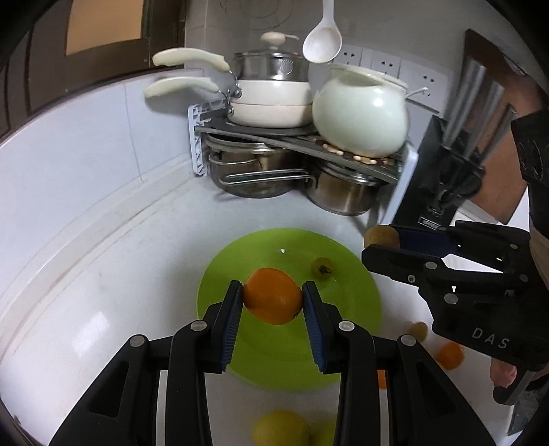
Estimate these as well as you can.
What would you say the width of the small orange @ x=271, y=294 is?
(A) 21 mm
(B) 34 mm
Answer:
B
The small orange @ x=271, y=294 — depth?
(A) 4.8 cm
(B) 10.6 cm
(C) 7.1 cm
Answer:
B
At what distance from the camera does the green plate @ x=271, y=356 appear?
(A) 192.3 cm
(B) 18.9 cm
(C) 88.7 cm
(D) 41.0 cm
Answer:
B
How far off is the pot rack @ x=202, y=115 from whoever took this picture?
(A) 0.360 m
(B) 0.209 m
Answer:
A
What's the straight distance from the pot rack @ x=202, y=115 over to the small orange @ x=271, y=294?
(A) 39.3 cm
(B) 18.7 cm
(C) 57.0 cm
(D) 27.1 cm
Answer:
A
